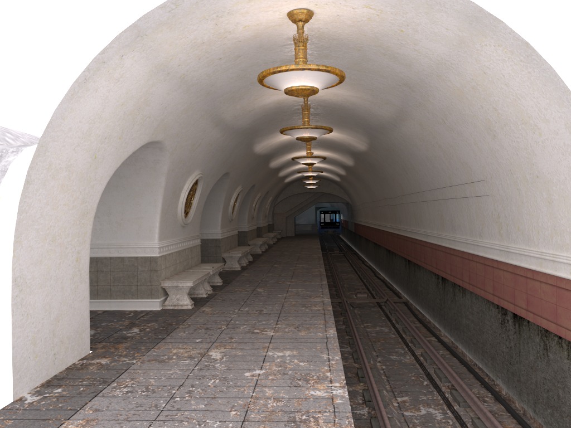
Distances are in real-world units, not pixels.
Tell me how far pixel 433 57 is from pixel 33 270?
505cm

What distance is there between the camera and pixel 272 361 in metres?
5.75

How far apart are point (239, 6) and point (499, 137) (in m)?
3.55

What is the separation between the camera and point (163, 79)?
6040 mm

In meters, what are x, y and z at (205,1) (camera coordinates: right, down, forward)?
(-0.79, -2.09, 4.88)

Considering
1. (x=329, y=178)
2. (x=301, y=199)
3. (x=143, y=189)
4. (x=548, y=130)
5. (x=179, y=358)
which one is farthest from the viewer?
(x=301, y=199)

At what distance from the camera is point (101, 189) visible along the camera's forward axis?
631 cm

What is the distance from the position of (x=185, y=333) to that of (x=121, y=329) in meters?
1.11

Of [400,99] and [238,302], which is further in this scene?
[238,302]

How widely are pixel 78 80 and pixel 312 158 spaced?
9.53 meters

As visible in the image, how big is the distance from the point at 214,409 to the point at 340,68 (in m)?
5.39

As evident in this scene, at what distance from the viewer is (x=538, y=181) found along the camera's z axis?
573cm

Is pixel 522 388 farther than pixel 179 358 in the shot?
Yes

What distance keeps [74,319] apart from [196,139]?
13.6 feet

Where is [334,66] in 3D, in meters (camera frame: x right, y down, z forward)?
(0.75, -2.28, 7.61)

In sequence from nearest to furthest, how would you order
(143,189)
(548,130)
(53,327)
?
(548,130)
(53,327)
(143,189)

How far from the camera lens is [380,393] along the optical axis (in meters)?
7.25

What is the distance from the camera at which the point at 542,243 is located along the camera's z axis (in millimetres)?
5927

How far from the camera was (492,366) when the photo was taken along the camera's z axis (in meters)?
8.03

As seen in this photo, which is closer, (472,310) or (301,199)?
(472,310)

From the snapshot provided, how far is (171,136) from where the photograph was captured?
25.6 ft

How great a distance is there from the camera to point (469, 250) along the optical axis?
876 cm

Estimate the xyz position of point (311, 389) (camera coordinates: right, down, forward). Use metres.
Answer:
(0.25, 1.72, 4.85)
